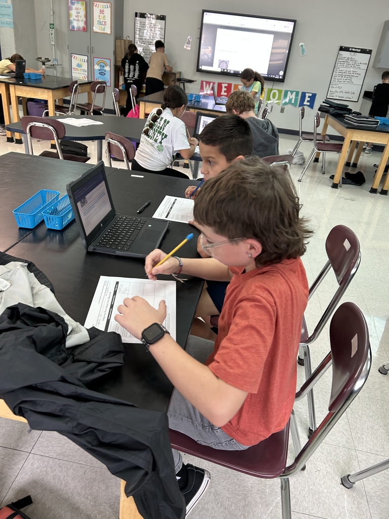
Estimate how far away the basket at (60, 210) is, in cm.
146.0
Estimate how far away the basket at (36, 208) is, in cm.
144.2
